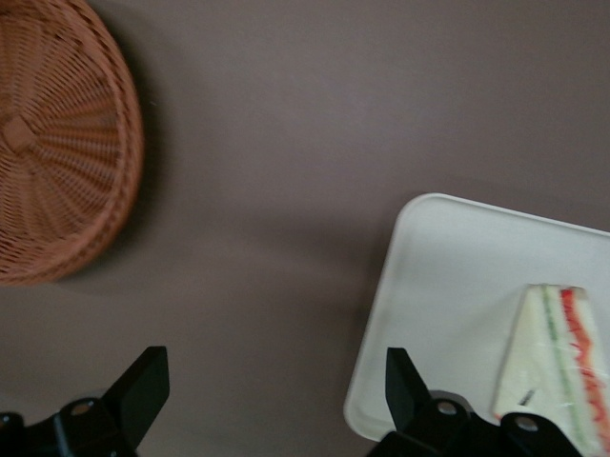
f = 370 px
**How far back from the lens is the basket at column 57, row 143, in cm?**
36.5 centimetres

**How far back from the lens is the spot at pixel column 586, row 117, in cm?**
31.5 centimetres

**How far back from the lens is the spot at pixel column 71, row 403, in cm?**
10.5 centimetres

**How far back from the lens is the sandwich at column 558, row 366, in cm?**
32.2 centimetres

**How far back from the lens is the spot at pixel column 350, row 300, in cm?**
37.2 centimetres

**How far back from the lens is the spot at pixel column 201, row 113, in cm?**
35.4 centimetres

